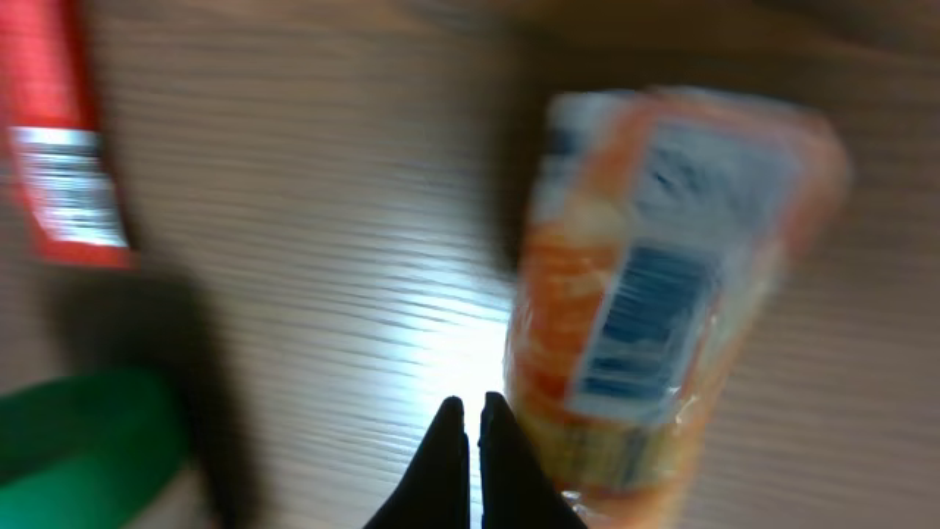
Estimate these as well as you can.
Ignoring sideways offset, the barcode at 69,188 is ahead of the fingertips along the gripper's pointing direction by 5.3 cm.
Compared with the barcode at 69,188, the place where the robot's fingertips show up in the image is lower.
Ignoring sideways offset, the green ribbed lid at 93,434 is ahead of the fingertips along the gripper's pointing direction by 1.7 cm.
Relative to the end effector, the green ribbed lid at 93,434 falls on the left.
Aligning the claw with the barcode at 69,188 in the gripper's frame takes 10.8 cm left and 3.6 cm up.
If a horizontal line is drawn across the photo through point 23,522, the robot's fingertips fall above it.
